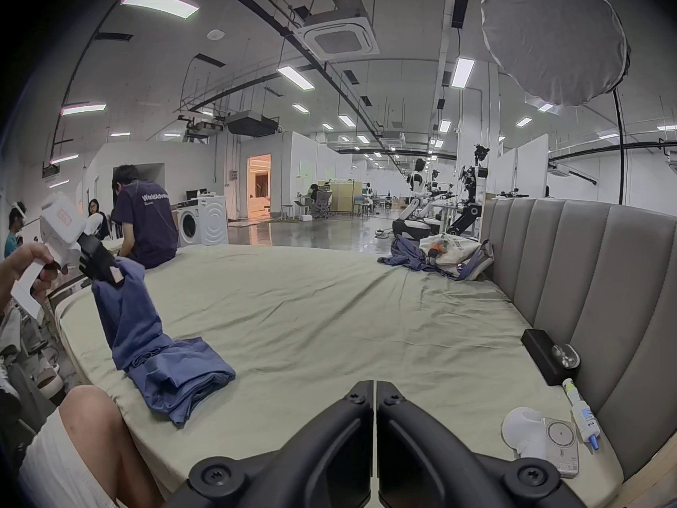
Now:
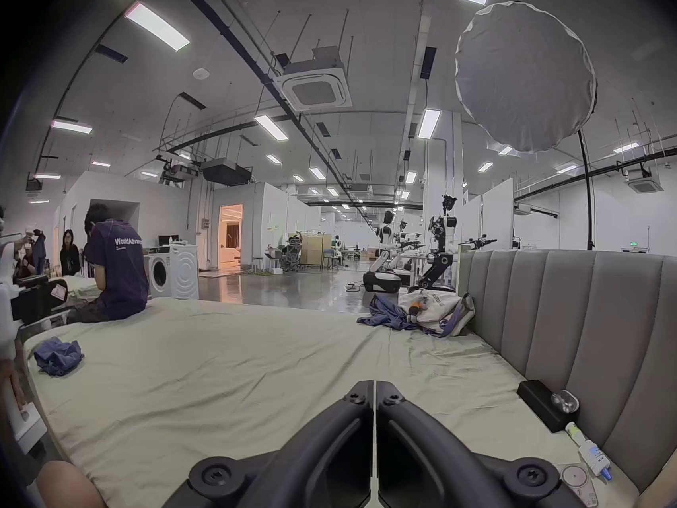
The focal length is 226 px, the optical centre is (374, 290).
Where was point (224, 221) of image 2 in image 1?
[252, 172]
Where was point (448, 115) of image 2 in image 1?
[484, 66]
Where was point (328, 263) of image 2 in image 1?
[359, 211]
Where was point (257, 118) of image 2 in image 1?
[280, 70]
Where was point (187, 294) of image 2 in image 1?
[217, 242]
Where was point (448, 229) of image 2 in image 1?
[479, 180]
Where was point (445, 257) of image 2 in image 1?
[475, 207]
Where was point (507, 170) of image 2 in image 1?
[546, 128]
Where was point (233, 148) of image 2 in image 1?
[258, 100]
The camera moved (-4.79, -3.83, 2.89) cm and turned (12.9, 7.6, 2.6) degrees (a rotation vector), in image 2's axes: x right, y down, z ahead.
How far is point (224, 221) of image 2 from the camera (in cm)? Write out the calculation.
In image 1: (252, 172)
Lens distortion: too large to triangulate
Depth ≈ 653.6 cm
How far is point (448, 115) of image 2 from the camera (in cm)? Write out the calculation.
In image 1: (484, 66)
Lens distortion: too large to triangulate
Depth ≈ 524.4 cm
